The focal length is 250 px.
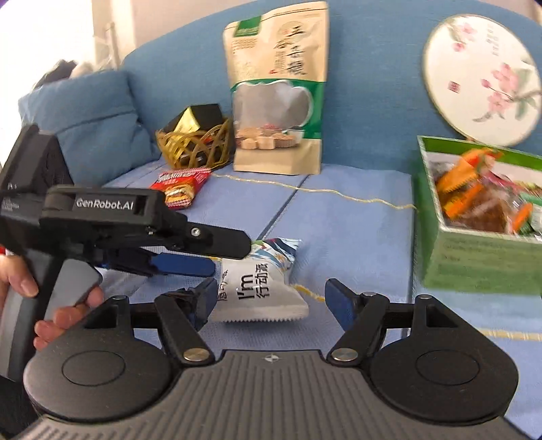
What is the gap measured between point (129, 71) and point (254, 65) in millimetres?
464

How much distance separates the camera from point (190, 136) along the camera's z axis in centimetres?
36.7

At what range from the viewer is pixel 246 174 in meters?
0.391

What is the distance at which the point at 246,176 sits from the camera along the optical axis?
385 mm

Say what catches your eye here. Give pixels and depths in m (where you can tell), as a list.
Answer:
- blue sofa [356,217]: 0.271 m
- round floral fan [481,74]
- tall grain pouch [278,91]: 0.338 m
- wire basket [193,146]
- white snack packet [261,281]

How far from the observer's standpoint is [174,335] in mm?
63

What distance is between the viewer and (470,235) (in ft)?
0.455

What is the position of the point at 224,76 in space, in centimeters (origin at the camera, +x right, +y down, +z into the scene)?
(-9.7, -28.5, 42.7)

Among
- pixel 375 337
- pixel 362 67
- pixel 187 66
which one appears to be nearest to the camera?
pixel 375 337

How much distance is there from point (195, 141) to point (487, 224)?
397 mm

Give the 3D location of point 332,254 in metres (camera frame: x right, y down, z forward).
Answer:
(0.054, 0.029, 0.229)

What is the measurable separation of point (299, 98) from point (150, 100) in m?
0.418

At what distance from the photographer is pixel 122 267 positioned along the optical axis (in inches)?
6.41

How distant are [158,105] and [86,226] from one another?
55.2cm

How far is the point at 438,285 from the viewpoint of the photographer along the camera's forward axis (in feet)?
0.567

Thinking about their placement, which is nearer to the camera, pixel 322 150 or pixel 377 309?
pixel 377 309

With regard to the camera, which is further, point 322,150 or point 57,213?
point 322,150

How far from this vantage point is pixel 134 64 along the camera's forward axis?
20.37 inches
